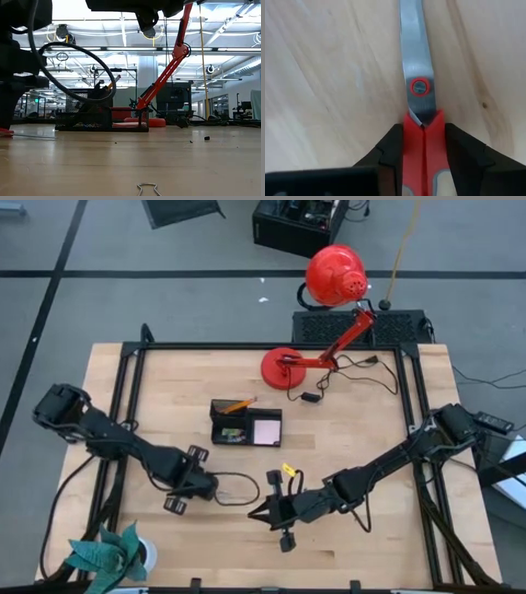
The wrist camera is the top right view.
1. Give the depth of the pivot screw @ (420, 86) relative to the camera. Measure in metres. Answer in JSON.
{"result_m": 0.086}
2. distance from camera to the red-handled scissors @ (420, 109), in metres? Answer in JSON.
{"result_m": 0.090}
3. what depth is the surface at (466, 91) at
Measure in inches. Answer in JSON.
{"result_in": 3.5}
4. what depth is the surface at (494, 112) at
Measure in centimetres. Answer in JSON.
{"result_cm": 8.9}
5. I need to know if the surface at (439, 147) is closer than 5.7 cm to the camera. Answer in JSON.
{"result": false}
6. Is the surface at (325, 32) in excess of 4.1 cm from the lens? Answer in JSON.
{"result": true}
